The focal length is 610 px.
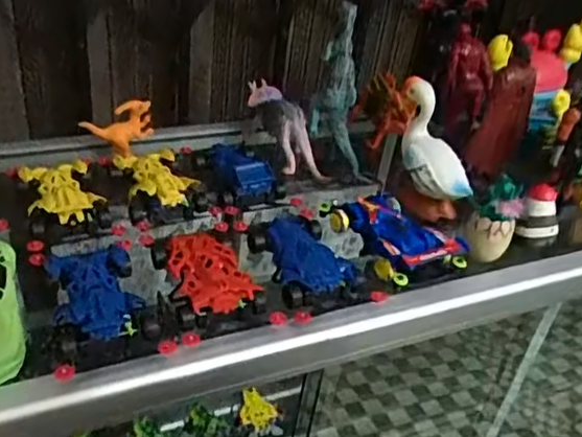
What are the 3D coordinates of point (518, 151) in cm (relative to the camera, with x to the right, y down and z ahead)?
(28.6, -8.5, 78.4)

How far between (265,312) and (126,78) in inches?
25.09

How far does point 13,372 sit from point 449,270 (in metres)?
0.39

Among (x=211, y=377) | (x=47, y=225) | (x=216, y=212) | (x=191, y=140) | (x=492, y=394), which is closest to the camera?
(x=211, y=377)

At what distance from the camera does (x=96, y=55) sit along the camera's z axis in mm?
995

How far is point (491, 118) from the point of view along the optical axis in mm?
716

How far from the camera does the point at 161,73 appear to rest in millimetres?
1008

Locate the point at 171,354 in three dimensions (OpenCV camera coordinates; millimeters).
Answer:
(-91, 104, 468)

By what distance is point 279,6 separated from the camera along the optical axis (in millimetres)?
972

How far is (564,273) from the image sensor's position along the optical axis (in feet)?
2.08

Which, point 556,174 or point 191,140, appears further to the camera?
point 191,140

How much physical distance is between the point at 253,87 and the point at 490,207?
34.5 centimetres

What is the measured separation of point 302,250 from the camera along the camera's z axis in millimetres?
558

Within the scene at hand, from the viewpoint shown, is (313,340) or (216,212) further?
(216,212)

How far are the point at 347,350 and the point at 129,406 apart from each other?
0.19m

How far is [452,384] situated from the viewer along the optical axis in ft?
6.15

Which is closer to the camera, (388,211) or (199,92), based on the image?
(388,211)

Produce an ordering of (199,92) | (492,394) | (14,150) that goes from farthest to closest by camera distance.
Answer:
(492,394) > (199,92) > (14,150)

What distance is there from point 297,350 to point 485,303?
0.20 metres

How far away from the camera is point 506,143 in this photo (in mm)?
761

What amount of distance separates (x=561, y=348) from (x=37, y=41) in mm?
1820

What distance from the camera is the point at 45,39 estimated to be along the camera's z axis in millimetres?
867

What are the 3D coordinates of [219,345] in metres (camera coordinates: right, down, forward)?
(-0.056, 0.100, 0.482)
